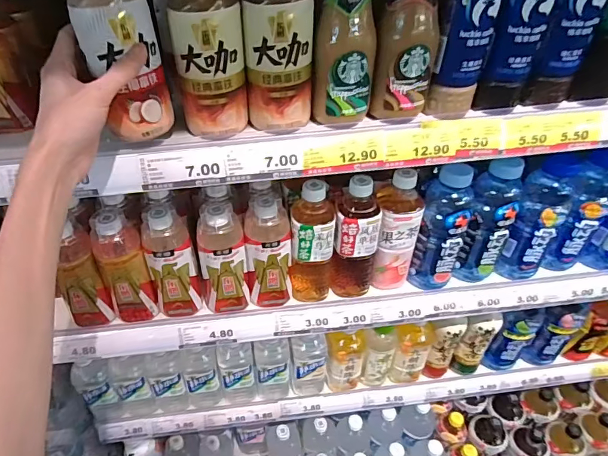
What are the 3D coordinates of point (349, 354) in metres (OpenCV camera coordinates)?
(0.082, 0.237, 0.795)

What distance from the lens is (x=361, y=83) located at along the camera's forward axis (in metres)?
0.434

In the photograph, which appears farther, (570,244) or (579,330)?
(579,330)

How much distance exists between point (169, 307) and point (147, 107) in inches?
12.69

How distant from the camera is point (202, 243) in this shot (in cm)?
55.4

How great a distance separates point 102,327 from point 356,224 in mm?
404

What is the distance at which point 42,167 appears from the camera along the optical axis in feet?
1.045

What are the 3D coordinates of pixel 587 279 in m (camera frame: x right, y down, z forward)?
(0.446, 0.082, 0.712)

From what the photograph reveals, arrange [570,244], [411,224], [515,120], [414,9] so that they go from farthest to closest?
[570,244]
[411,224]
[515,120]
[414,9]

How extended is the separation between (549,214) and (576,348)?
0.465m

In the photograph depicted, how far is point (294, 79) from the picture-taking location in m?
0.419

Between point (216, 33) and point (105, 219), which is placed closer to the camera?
point (216, 33)

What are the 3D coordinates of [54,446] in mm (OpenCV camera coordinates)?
(-464, 406, 736)

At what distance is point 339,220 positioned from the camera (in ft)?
1.907

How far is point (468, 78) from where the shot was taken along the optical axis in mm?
449

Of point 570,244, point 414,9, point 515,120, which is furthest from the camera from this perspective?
point 570,244

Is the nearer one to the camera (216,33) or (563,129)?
(216,33)

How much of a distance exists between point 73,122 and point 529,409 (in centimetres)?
116.4

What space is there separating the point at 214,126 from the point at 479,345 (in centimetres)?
67.3

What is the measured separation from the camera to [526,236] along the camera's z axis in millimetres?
650

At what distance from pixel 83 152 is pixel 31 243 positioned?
0.298 feet

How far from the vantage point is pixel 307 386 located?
84.9 centimetres

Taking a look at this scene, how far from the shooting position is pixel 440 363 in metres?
0.858
